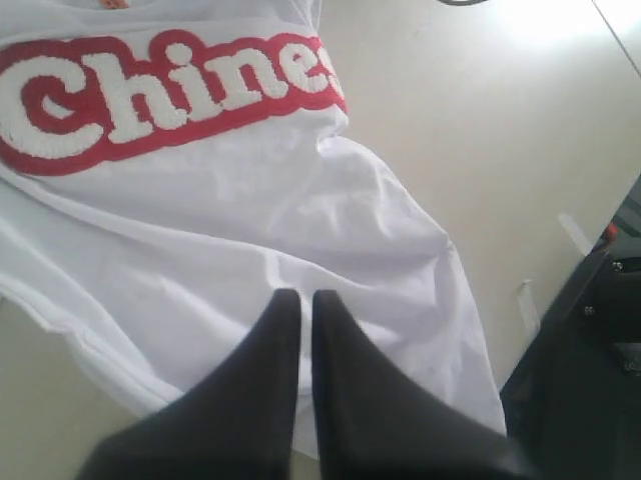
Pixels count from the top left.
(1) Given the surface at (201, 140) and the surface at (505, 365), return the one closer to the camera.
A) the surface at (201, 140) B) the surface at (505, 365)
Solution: A
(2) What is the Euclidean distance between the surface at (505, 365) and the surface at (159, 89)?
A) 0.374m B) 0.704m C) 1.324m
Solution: A
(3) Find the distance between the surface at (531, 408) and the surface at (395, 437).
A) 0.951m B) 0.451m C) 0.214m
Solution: B
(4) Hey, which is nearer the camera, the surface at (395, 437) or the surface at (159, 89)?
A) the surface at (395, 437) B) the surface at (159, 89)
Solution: A
